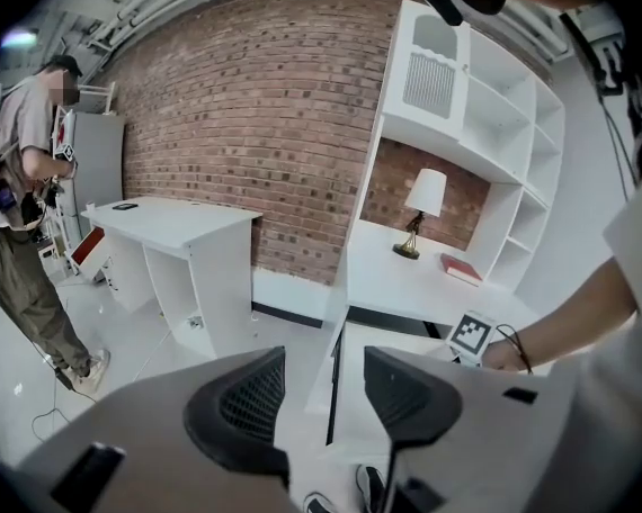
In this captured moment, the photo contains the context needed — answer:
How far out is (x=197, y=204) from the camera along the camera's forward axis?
983 mm

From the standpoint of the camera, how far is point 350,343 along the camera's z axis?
38.9cm

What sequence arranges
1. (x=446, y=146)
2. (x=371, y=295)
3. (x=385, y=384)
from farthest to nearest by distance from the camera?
1. (x=446, y=146)
2. (x=371, y=295)
3. (x=385, y=384)

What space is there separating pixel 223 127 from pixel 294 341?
57.78 inches

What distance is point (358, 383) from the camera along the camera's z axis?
298 millimetres

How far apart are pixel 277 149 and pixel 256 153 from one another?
13.4cm

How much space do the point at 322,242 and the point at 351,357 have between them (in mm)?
744

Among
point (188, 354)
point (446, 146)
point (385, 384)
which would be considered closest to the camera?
point (385, 384)

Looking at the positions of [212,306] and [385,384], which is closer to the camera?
[385,384]

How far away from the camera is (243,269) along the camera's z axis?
3.223 ft

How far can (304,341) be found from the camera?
1.107m

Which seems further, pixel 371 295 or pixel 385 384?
pixel 371 295

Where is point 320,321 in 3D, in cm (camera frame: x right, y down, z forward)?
(-0.5, 47.5, 119.7)

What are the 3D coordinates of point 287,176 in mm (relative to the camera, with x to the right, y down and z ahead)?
(-186, -452, 900)

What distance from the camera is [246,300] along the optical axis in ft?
3.593

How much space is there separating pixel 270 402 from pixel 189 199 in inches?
55.90

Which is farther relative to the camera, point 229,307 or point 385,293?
point 229,307

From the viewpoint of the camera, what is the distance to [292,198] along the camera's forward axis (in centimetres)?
94.6

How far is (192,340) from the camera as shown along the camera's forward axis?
80.6cm

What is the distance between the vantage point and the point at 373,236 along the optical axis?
871mm

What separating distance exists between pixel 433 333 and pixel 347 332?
0.375m

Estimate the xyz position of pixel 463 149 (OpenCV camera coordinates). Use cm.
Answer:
(55.4, -42.8, 48.6)

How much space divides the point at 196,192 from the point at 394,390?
4.598 feet
